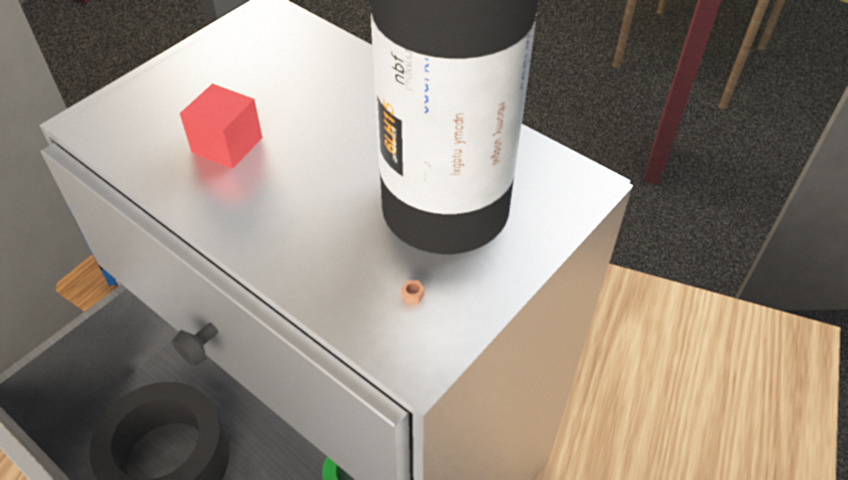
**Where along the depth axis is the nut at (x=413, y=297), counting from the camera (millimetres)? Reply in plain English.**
Judging by eye, the nut at (x=413, y=297) is 477 mm from the camera.

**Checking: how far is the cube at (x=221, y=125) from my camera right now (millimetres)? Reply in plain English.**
Along the camera's viewing axis, the cube at (x=221, y=125) is 531 mm out.

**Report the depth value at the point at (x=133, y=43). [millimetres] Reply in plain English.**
The point at (x=133, y=43) lies at roughly 2759 mm from the camera.

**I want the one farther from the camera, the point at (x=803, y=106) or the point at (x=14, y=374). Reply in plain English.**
From the camera's viewpoint, the farther of the point at (x=803, y=106) and the point at (x=14, y=374) is the point at (x=803, y=106).

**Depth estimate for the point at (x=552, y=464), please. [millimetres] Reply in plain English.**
From the viewpoint of this photo, the point at (x=552, y=464) is 897 mm away.

